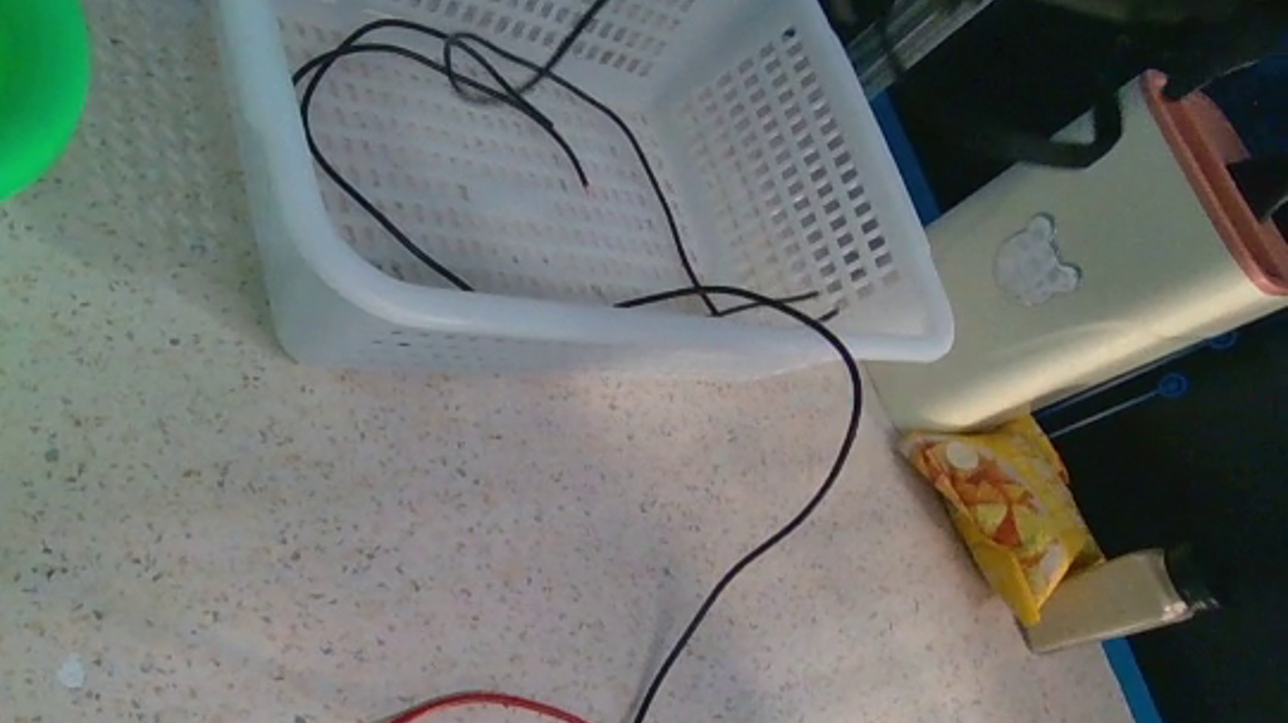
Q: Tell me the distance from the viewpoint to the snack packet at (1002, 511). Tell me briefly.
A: It's 21.8 inches away.
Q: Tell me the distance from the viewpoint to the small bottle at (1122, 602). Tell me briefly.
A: It's 20.9 inches away.
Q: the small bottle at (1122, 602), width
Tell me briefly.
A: Somewhere near 1.8 inches.
